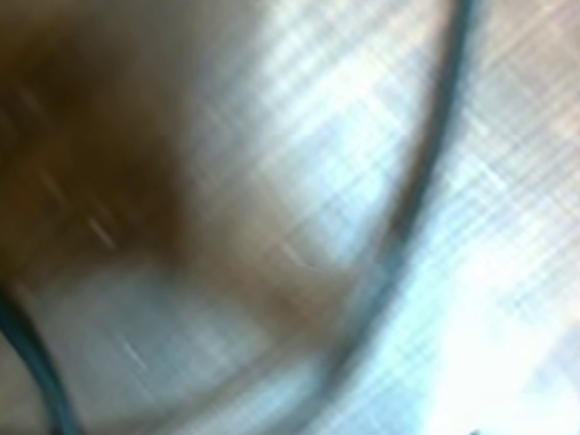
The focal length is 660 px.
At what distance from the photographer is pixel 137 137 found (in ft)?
0.277

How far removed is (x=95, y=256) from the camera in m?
0.089

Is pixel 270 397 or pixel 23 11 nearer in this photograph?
pixel 23 11

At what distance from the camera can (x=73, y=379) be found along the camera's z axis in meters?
0.095

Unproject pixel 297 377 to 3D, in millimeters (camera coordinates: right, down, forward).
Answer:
(1, 27, 109)

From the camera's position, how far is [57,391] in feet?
0.310

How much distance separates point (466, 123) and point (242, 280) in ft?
0.132

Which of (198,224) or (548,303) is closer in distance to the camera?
(198,224)

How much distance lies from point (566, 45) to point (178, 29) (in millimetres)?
57

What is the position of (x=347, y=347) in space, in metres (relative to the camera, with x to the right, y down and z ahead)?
(0.009, 0.022, 0.110)

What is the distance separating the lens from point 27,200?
82mm

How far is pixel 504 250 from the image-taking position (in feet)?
0.372

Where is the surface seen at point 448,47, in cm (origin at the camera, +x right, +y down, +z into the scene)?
(2.1, -2.3, 9.5)

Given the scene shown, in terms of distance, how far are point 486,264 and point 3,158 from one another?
7.8cm

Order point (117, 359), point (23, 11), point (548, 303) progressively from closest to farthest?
point (23, 11)
point (117, 359)
point (548, 303)

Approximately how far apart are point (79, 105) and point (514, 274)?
0.077 m

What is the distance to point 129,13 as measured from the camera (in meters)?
0.078

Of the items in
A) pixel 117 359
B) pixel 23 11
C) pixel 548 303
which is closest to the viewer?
pixel 23 11

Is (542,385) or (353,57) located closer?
(353,57)

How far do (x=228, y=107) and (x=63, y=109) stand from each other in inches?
0.85

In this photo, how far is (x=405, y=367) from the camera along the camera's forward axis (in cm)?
11.7

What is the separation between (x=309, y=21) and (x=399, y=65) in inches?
0.59

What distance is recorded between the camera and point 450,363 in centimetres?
12.0
